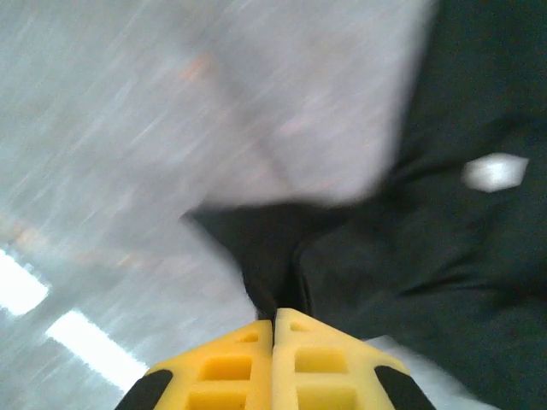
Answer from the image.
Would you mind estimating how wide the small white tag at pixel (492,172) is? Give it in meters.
0.031 m
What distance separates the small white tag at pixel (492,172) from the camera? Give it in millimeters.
279 mm
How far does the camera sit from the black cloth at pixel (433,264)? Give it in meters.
0.268 m
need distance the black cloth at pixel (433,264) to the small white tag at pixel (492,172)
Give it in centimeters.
9.3 cm
